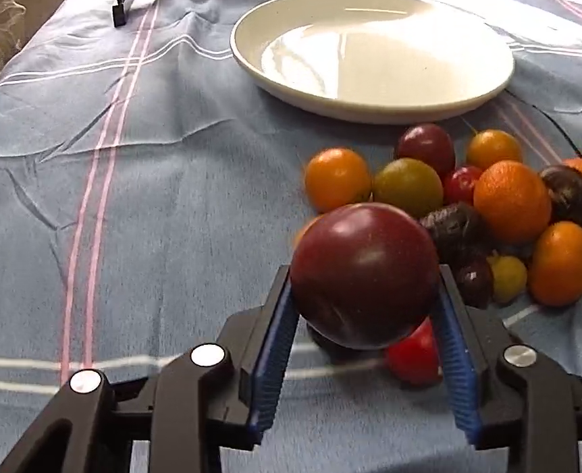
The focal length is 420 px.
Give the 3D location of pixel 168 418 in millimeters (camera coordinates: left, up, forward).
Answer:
(23, -33, 67)

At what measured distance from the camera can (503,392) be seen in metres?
0.069

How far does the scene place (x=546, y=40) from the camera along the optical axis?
416 mm

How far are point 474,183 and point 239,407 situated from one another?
0.617 ft

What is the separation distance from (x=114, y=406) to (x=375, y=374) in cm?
12.7

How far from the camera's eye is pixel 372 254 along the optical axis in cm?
10.3

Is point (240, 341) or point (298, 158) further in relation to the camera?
point (298, 158)

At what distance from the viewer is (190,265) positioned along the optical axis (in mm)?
220

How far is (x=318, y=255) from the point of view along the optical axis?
10.8 centimetres

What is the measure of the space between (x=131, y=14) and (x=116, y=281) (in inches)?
17.24

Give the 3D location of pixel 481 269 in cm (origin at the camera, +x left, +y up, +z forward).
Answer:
(-8.9, -1.8, 18.2)

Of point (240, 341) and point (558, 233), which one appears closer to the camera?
point (240, 341)

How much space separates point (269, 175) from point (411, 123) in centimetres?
10.6

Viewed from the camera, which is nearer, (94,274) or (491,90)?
(94,274)

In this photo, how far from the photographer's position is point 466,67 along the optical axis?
0.339 metres

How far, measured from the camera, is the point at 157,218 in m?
0.242

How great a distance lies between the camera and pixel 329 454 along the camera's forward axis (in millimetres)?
145

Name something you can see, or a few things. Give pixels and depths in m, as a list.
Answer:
- desk [30, 205]: 0.249 m
- dark red plum [365, 275]: 0.103 m
- white plate [371, 54]: 0.362 m
